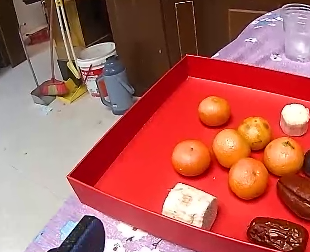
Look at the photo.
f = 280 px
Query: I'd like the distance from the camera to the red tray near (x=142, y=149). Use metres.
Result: Around 0.284 metres.
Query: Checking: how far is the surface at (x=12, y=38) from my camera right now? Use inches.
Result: I'd estimate 125.0 inches.
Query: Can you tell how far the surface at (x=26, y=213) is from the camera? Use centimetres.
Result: Close to 131.4 centimetres.
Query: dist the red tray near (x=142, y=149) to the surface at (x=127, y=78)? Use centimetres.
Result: Straight line: 146.4 centimetres.
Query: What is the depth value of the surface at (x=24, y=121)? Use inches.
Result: That's 81.2 inches.
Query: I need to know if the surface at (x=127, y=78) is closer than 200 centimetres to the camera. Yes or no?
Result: Yes.
